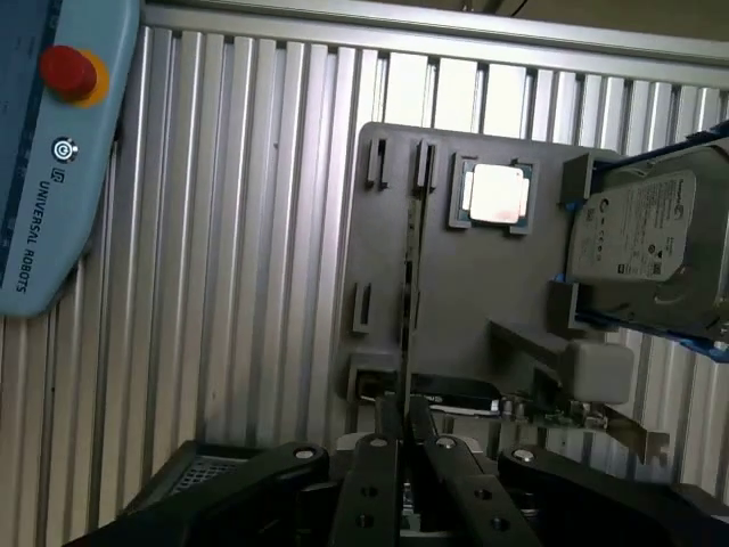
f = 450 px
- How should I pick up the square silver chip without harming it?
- Gently, by its edges.
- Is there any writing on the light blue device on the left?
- Yes, it says Universal Robots.
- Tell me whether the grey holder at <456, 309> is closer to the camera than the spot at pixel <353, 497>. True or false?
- False
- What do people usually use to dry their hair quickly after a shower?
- A hair dryer
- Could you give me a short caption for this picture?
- Robot gripper above computer parts
